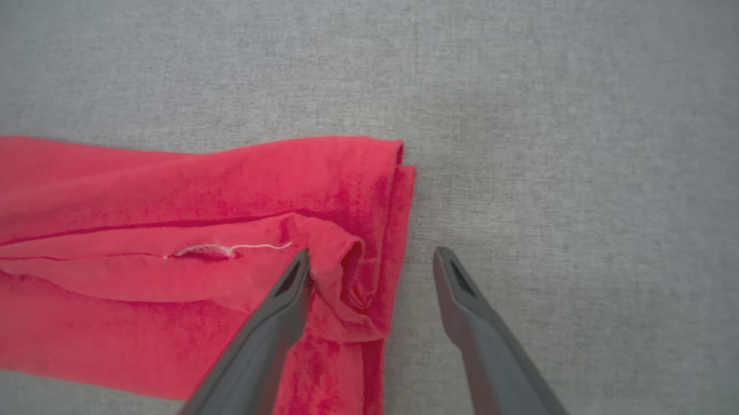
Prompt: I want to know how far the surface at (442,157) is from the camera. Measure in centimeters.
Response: 13.1 centimeters

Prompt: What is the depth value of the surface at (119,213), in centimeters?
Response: 13.0 centimeters

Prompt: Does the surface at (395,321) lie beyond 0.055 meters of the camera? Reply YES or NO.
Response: YES

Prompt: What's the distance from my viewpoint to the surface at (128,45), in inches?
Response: 6.4 inches

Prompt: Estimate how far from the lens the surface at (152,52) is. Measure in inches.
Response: 6.3 inches

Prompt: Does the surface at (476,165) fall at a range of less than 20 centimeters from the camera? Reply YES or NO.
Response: YES

